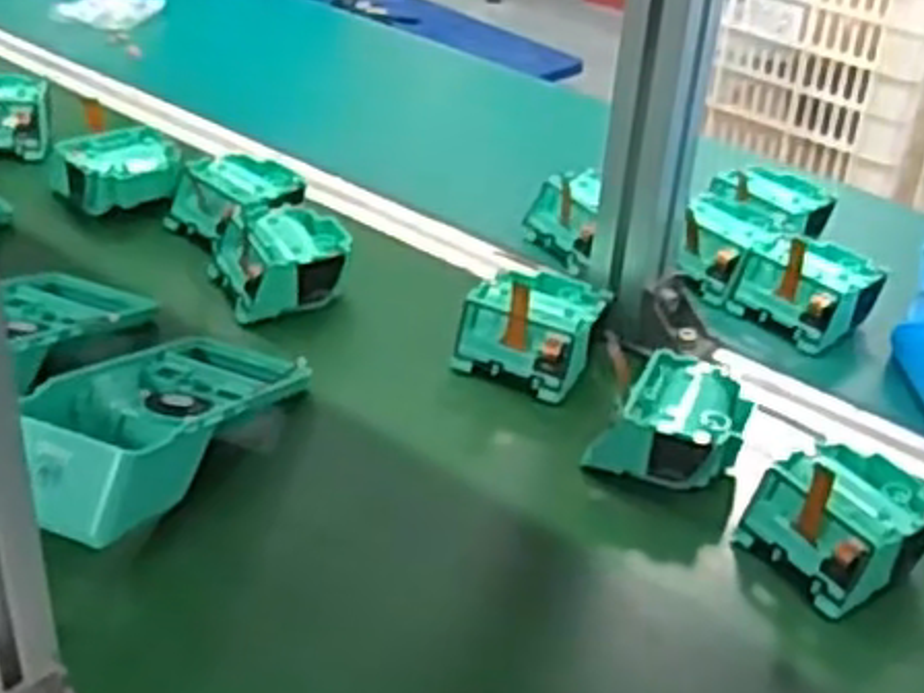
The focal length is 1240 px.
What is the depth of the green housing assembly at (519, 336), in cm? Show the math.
Edge pixels: (462, 307), (589, 353)
True span ~ 8.2 cm
Apparent span = sqrt((589 - 462)**2 + (353 - 307)**2) = 135 px
Depth = focal length * true span / apparent span = 1240 * 8.2 / 135 = 75.3 cm
